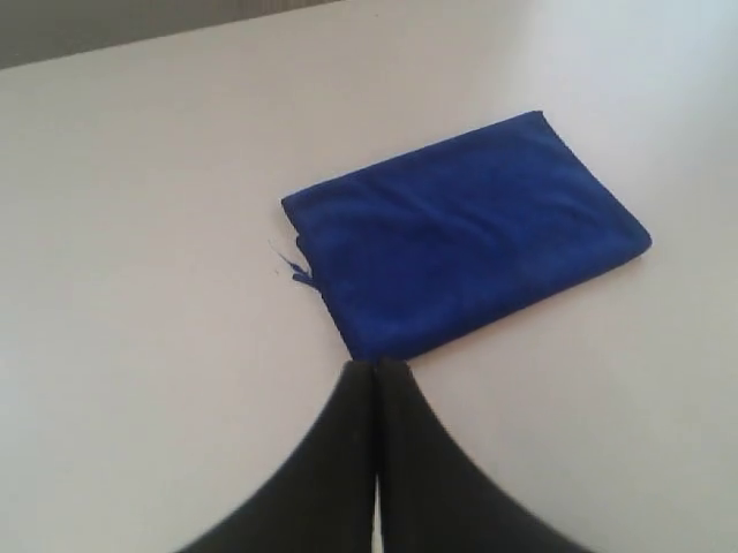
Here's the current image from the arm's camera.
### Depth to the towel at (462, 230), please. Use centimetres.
51 centimetres.

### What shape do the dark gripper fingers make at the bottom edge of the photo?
Together they form a triangle that narrows to a blunt tip pointing upward.

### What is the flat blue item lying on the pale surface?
A folded cloth

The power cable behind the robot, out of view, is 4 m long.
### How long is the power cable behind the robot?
The power cable is 4 m long.

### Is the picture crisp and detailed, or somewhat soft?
The picture is somewhat soft, with little fine detail.

